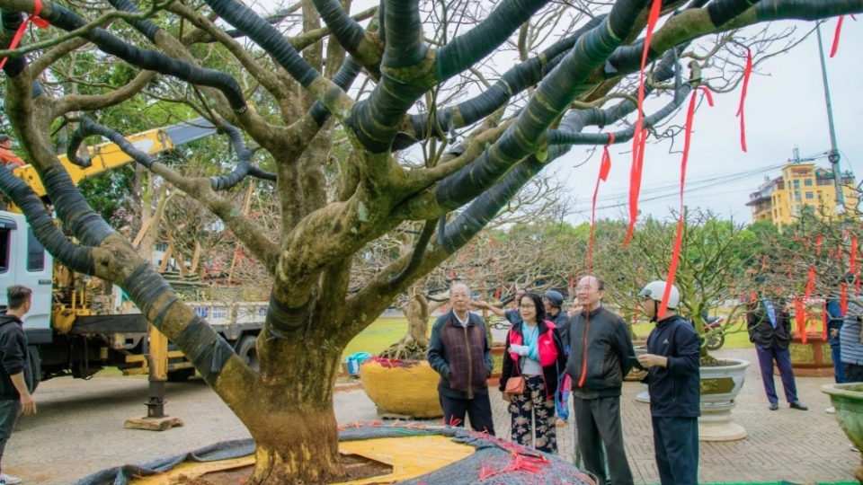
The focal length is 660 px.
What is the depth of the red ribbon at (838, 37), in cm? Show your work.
Edges: (854, 15), (830, 57)
True span ≈ 16.7 cm
Span in the image = √((854 − 830)² + (57 − 15)²) = 48 px
Distance from the camera = focal length × true span / span in the image = 660 × 16.7 / 48 = 229.6 cm
